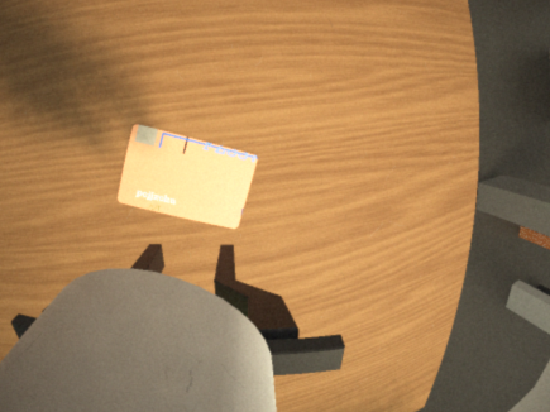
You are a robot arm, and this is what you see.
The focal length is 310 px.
**Would the card at (186,177) be more than 420 millimeters from the camera in this shot? (yes/no)**
No

**Would the spot at pixel (44,17) be more than 87 millimeters from the camera in this shot? (yes/no)**
Yes

**Would the spot at pixel (37,52) be more than 70 millimeters from the camera in this shot? (yes/no)**
Yes

**Would the spot at pixel (410,178) be more than 100 millimeters from the camera in this shot? (yes/no)**
Yes

**Would the spot at pixel (288,20) be more than 400 millimeters from the camera in this shot? (yes/no)**
No

**Would the spot at pixel (19,233) be more than 70 millimeters from the camera in this shot? (yes/no)**
Yes

